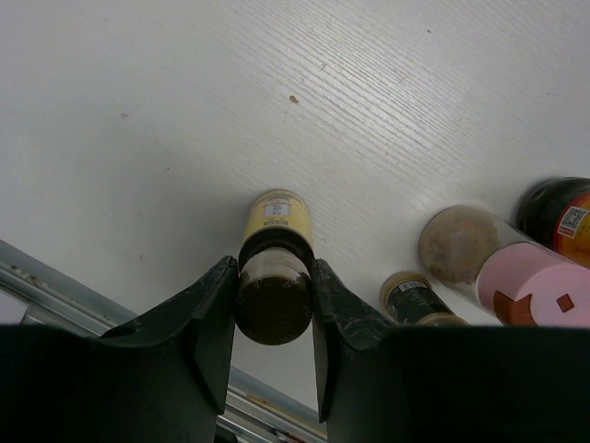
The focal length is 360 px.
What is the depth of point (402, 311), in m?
0.246
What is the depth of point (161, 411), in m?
0.066
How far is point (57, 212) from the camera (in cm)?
27.0
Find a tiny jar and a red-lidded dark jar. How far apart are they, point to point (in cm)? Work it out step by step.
Tiny jar: at (477, 256), depth ≈ 21.5 cm
Red-lidded dark jar: at (551, 216), depth ≈ 23.8 cm
Gap in the image plane ≈ 6.6 cm
Depth gap = 23.8 - 21.5 = 2.3 cm
Total distance = √(gap in the image plane² + depth gap²) = √(6.6² + 2.3²) = 7.0 cm
